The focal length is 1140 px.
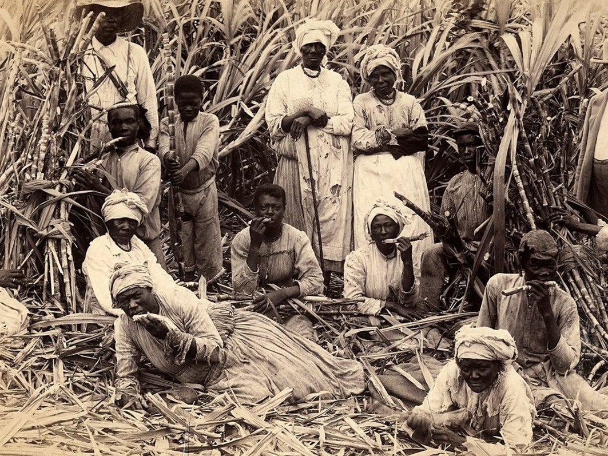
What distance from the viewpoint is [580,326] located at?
20.5 feet

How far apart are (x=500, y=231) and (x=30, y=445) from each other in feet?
9.05

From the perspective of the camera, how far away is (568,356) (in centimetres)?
591

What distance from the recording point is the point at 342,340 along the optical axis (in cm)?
630

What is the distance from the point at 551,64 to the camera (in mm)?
6766

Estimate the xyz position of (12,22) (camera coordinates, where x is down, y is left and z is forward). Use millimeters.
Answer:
(-1179, 1671, 6529)

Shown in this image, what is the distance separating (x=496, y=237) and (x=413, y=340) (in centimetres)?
73

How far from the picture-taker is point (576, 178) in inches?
261

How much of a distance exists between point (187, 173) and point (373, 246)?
1.16 meters

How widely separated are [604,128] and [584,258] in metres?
0.80

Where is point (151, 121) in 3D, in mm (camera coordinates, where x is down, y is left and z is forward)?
(-614, 879, 6567)

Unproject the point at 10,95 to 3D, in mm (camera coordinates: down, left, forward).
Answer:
(-762, 1695, 6556)

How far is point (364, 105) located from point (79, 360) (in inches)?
87.9

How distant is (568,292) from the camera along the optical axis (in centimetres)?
624

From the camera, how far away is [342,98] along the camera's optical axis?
22.3ft

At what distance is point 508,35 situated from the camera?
665 cm

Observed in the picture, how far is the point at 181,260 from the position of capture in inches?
261

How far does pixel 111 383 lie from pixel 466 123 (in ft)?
8.43
